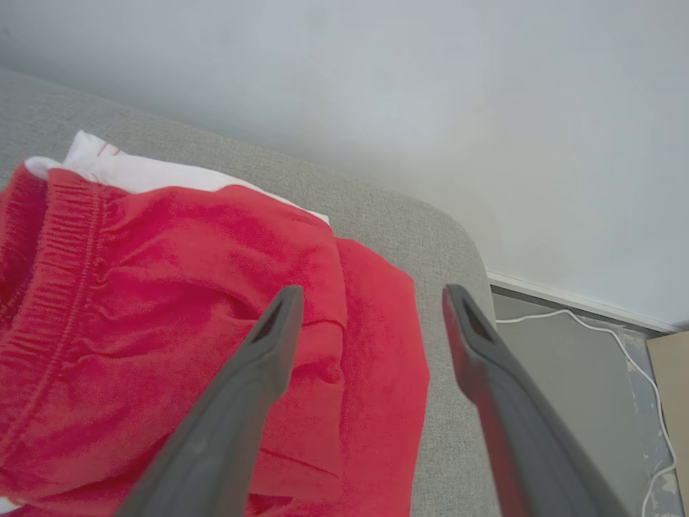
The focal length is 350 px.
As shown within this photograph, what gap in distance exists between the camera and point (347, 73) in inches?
14.90

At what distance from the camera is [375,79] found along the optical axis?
1.250 feet

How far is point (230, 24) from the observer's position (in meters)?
0.342

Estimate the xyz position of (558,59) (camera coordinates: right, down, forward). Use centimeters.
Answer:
(22.0, -20.5, 33.7)

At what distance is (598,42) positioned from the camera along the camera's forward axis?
31.4 centimetres

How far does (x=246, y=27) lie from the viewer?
0.342 m

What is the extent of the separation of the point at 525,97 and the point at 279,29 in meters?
0.271

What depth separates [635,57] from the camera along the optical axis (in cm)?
31.8

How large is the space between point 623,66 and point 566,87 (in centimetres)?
5.6

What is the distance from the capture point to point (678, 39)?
29.0 cm

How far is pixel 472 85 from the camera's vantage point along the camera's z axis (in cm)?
37.4

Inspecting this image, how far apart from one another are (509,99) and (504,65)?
0.143 feet

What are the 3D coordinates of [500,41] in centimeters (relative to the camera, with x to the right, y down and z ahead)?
(15.3, -21.4, 32.9)

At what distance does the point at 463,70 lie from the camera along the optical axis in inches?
14.22

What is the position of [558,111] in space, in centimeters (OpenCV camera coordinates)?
(25.0, -17.2, 38.5)
